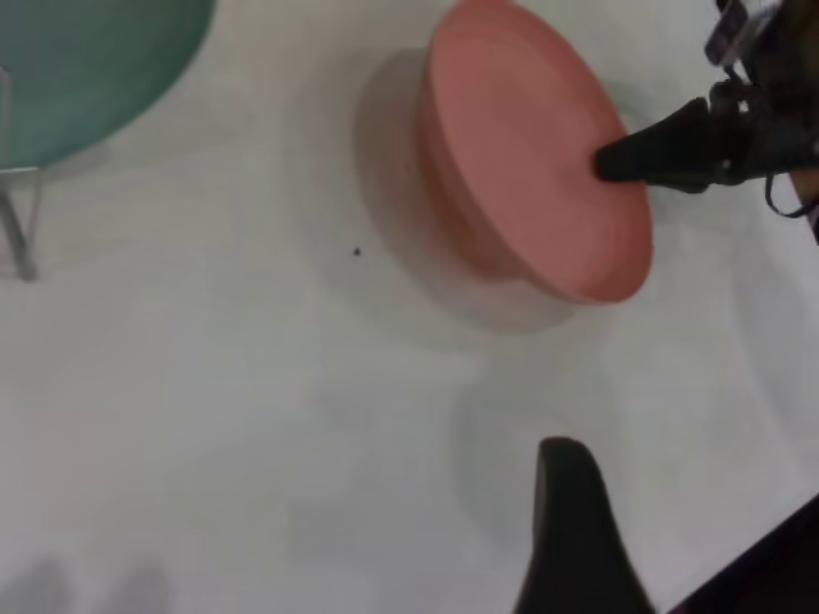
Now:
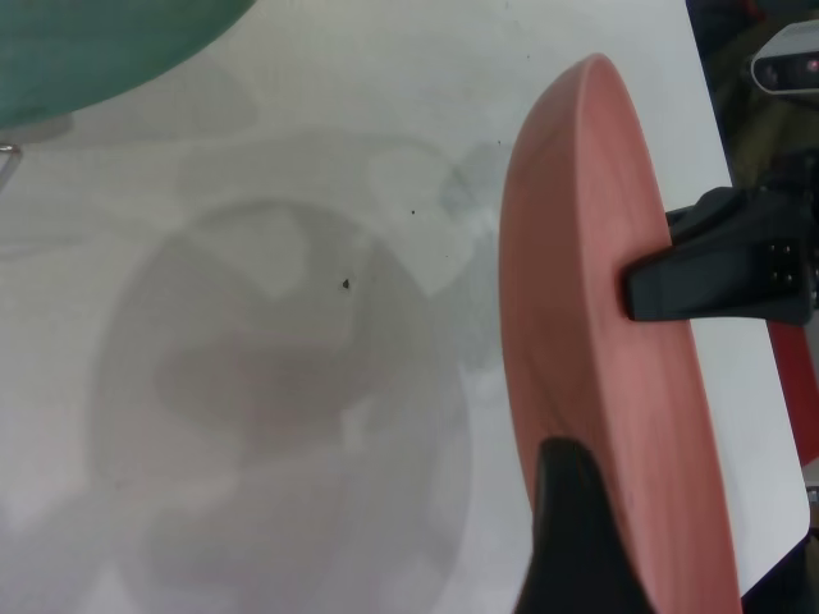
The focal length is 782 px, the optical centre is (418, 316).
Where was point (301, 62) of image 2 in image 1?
[295, 74]
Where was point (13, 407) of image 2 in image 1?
[94, 374]
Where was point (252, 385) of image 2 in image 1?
[284, 343]
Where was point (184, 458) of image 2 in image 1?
[234, 404]
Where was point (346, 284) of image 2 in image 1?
[357, 253]
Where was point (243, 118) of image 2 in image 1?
[250, 129]
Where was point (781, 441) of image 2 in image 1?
out of view
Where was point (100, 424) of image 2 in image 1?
[162, 382]
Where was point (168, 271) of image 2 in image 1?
[202, 260]
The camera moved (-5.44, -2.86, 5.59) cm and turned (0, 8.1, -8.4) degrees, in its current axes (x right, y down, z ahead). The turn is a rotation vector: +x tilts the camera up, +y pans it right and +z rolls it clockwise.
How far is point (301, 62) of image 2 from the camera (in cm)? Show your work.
Same point in image 1: (295, 74)
Lens distortion: small
With the camera's turn undone = (295, 74) rotated by (0, -8.1, 8.4) degrees = (217, 43)
Disparity in x = 217 - 301 = -84 px
Pixels from centre = 217 - 418 = -201 px
Depth = (focal length × move right - pixels from centre × move ahead) / disparity = (782 × (-5.44) - (-201) × 5.59) / (-84) = (-4254.08 - (-1123.59)) / (-84) = -3130.49 / (-84) = 37.3 cm
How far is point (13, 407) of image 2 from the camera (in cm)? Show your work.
Same point in image 1: (94, 374)
Lens distortion: small
With the camera's turn undone = (94, 374) rotated by (0, -8.1, 8.4) degrees = (-50, 318)
Disparity in y = 318 - 407 = -89 px
Pixels from centre = 318 - 316 = 2 px
Depth = (focal length × move down - pixels from centre × move ahead) / disparity = (782 × (-2.86) - 2 × 5.59) / (-89) = (-2236.52 - 11.18) / (-89) = -2247.7 / (-89) = 25.3 cm
